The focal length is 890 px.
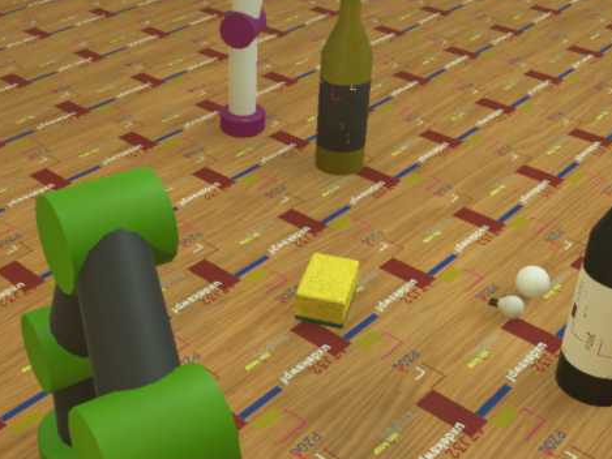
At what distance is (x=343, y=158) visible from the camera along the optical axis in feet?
4.467

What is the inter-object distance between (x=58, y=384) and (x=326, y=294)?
38.0 cm

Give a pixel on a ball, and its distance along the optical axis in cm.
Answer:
(533,282), 111.5 cm

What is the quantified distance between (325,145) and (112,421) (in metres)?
0.891

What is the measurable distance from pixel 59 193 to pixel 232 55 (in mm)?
835

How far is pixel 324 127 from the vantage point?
1346mm

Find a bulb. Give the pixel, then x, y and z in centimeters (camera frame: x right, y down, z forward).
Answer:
(508, 305), at (23.8, 9.0, 108.9)

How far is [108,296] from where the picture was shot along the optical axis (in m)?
0.580

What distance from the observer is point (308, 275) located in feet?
3.571

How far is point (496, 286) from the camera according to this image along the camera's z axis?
45.57 inches

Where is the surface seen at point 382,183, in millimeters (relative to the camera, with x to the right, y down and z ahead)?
(116, -70, 1364)

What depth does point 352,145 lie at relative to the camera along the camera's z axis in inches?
53.27

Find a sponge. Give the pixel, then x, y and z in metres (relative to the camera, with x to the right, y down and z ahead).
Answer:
[326,290], at (0.024, 0.071, 1.066)

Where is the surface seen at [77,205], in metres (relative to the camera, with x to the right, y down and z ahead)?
(-0.158, -0.017, 0.608)

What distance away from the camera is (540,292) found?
1120mm

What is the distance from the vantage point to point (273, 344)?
1.039m
